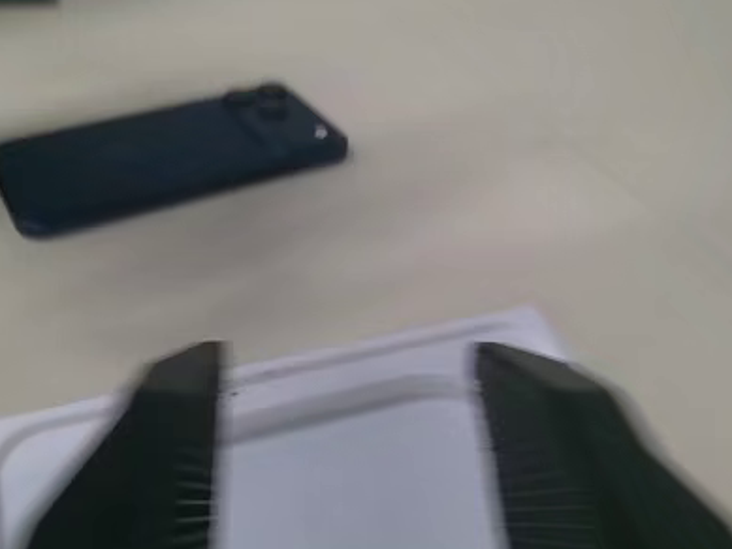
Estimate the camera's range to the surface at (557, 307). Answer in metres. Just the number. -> 0.263
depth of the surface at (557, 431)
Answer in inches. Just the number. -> 3.0
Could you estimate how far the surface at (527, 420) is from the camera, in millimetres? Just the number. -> 82
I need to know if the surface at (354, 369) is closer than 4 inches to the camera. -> no
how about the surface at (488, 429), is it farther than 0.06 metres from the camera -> yes
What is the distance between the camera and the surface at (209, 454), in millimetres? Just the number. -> 72
